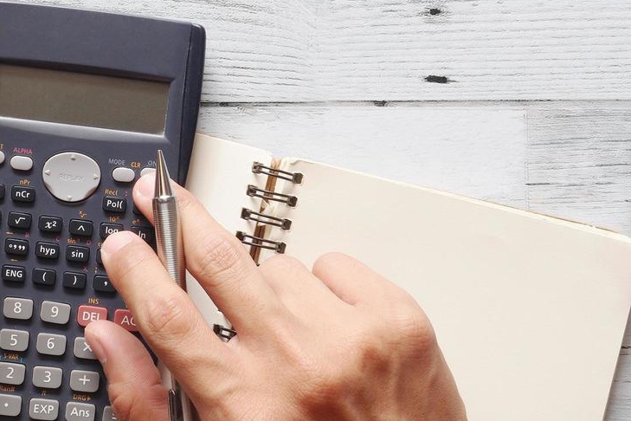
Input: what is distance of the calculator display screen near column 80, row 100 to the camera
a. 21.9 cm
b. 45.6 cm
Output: b
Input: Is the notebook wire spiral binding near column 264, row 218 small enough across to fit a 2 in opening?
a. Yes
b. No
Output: a
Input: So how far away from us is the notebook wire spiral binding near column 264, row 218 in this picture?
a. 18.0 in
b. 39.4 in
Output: a
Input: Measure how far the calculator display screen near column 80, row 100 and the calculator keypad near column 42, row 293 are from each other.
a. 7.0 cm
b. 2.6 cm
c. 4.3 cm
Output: a
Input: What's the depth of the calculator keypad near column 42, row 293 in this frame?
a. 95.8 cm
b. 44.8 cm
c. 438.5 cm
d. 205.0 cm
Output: b
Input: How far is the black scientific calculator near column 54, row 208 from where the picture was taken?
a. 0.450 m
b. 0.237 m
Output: a
